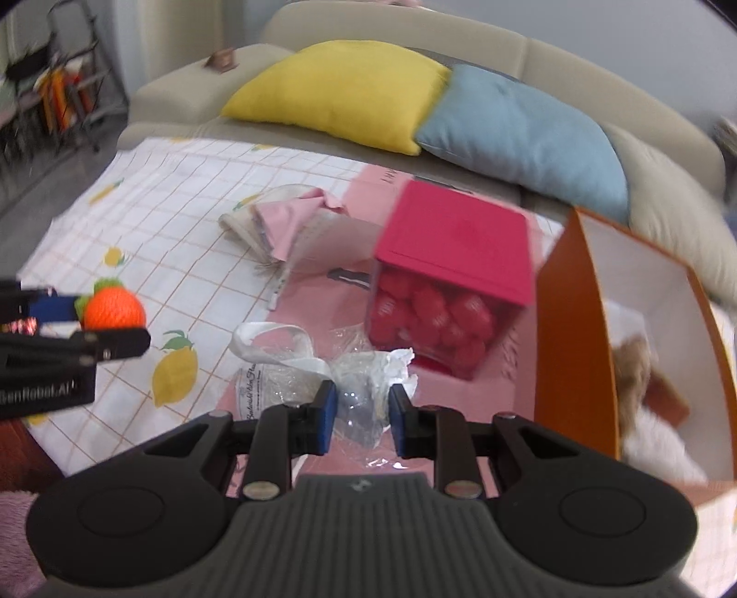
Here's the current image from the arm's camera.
In this photo, of point (656, 250) and the open orange box @ (571, 340), the one closer to the camera is the open orange box @ (571, 340).
In this photo, of point (569, 288) and point (636, 190), the one closer to the camera is point (569, 288).
In this photo, of point (568, 317) and point (580, 477), the one closer to the camera is point (580, 477).
In this photo, of point (213, 46) and point (498, 35), the one closer to the camera is point (498, 35).
